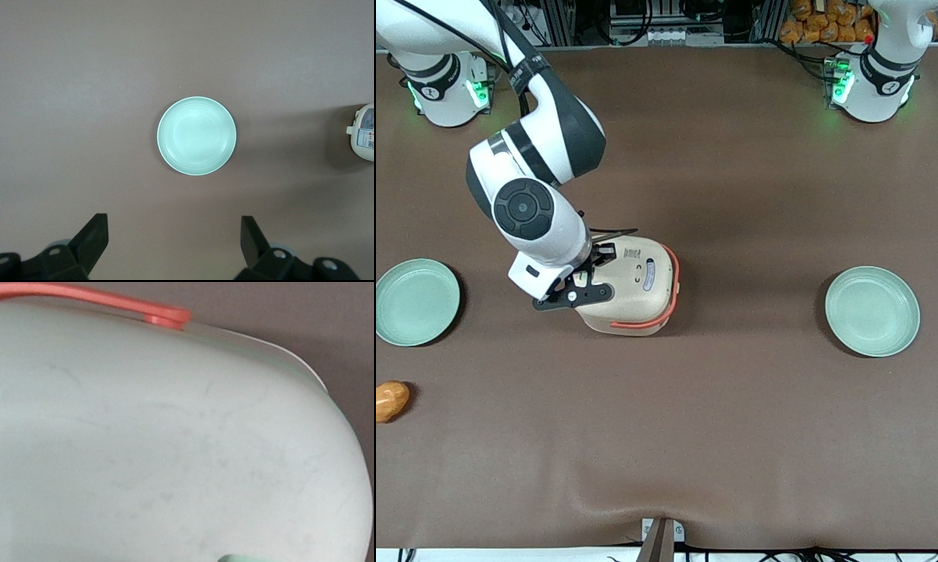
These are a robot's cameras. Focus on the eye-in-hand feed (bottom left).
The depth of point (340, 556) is 0.143 m.
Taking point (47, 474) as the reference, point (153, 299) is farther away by 0.166 m.
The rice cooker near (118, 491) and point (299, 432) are 0.060 m apart.
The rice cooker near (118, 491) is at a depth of 0.148 m.
